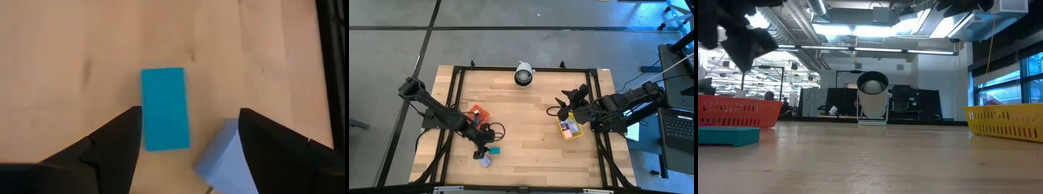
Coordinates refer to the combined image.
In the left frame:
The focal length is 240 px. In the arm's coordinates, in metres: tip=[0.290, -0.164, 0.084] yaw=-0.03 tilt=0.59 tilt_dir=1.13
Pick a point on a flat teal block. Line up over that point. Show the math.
Flat teal block: pixel (165, 110)
Where the gripper would land: (155, 118)
Offset right in the image ≈ 0.008 m
Offset up in the image ≈ 0.007 m
Image right, in the arm's axes = (cos(yaw), sin(yaw)) = (cos(-0.03), sin(-0.03)) = (1.000, -0.030)
Image up, in the arm's axes = (-sin(yaw), cos(yaw)) = (0.030, 1.000)
Move = offset right × image right + offset up × image up = 0.008 × (1.000, -0.030) + 0.007 × (0.030, 1.000) = (0.008, 0.007) m
Target = tip + move = (0.290, -0.164) + (0.008, 0.007) = (0.298, -0.157) m
Length of the move = √(0.008² + 0.007²) = 0.011 m
Lined up to begin with (within 0.02 m)? 0.011 < 0.02, so yes
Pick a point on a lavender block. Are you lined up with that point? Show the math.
Lavender block: pixel (229, 161)
Where the gripper would land: (155, 118)
Offset right in the image ≈ 0.054 m
Offset up in the image ≈ -0.032 m
Image right, in the arm's axes = (cos(yaw), sin(yaw)) = (cos(-0.03), sin(-0.03)) = (1.000, -0.030)
Image up, in the arm's axes = (-sin(yaw), cos(yaw)) = (0.030, 1.000)
Move = offset right × image right + offset up × image up = 0.054 × (1.000, -0.030) + (-0.032) × (0.030, 1.000) = (0.053, -0.034) m
Target = tip + move = (0.290, -0.164) + (0.053, -0.034) = (0.343, -0.198) m
Length of the move = √(0.053² + (-0.034)²) = 0.063 m
Lined up (within 0.02 m)? 0.063 ≥ 0.02, so no
